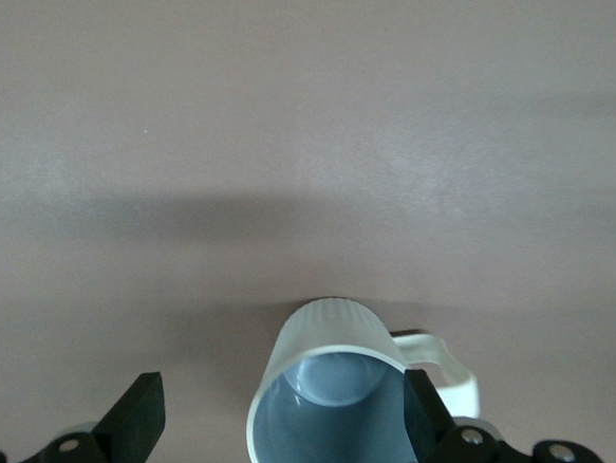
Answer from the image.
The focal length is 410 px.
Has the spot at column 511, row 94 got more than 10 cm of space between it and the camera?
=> Yes
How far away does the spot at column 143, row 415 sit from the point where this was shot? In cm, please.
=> Measured from the camera, the spot at column 143, row 415 is 13.1 cm away.
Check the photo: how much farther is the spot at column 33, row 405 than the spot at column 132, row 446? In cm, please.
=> The depth of the spot at column 33, row 405 exceeds that of the spot at column 132, row 446 by 15.7 cm.
